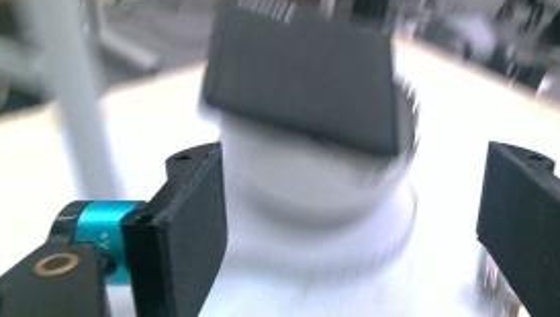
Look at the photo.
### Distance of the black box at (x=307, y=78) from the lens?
248 millimeters

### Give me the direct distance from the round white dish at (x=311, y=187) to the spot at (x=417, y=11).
2428 millimeters

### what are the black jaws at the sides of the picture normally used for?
they're used for gripping and picking things up.

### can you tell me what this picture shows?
it's a blurry view between two black gripper jaws, with a dark boxy object resting on a round white container on a pale table.

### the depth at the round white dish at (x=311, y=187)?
271 millimeters

